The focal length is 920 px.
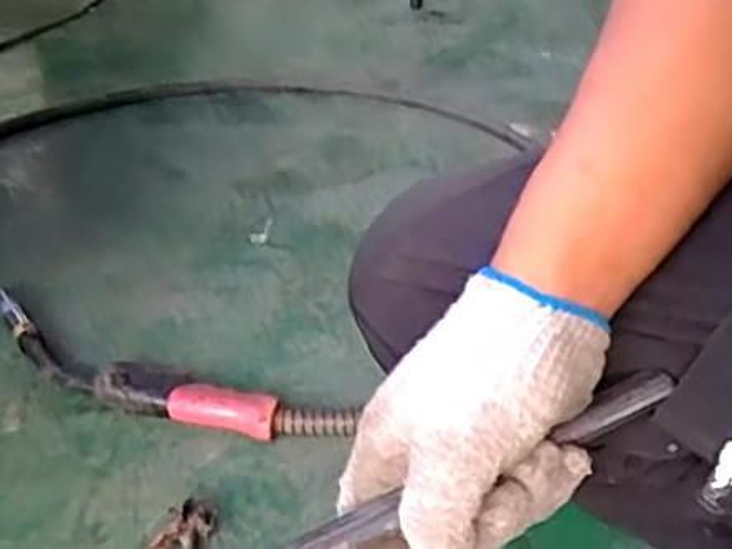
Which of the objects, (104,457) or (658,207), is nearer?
(658,207)

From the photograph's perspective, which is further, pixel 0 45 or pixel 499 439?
pixel 0 45

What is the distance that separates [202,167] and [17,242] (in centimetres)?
26.0

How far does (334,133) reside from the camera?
129.6 cm

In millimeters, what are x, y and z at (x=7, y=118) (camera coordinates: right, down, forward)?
(-508, -221, 1305)

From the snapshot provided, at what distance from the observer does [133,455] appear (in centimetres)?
77.6

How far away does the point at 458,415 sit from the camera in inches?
14.77

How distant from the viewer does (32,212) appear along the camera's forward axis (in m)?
1.091

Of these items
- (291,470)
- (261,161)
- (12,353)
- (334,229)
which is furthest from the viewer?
(261,161)

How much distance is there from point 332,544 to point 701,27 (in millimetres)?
273

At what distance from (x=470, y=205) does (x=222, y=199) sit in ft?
2.169

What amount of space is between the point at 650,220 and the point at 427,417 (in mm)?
134

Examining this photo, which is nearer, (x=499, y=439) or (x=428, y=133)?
(x=499, y=439)

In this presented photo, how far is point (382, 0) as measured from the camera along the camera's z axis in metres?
1.735

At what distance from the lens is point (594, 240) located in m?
0.401

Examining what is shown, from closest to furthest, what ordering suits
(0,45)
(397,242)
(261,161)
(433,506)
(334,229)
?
(433,506)
(397,242)
(334,229)
(261,161)
(0,45)

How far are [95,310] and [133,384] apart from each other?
0.175m

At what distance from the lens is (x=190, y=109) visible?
130.4 centimetres

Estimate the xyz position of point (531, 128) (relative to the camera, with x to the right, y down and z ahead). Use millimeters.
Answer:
(235, -208, 1315)

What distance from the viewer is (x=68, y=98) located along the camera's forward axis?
1355mm

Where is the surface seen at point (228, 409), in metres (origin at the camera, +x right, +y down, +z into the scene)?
(-0.118, 0.116, 0.792)

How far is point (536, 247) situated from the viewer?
0.397m

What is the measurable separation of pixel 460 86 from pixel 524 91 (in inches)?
4.10
